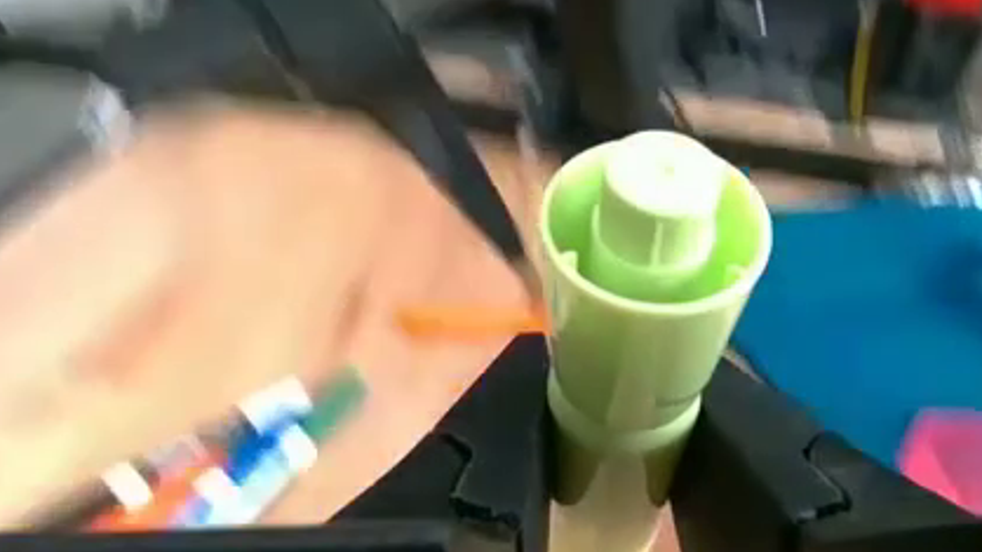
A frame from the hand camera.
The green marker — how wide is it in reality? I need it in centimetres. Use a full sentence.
The green marker measures 1.7 centimetres across.
